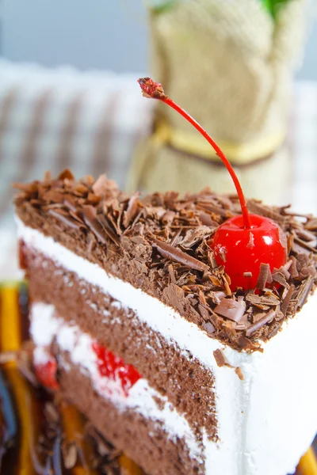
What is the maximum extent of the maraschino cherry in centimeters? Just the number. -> 6.5
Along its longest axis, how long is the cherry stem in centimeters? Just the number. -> 4.8
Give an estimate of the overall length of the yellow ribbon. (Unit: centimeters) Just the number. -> 6.0
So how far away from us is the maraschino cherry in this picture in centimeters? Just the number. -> 23.4
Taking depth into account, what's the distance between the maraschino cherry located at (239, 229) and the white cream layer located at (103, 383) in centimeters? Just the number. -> 9.0
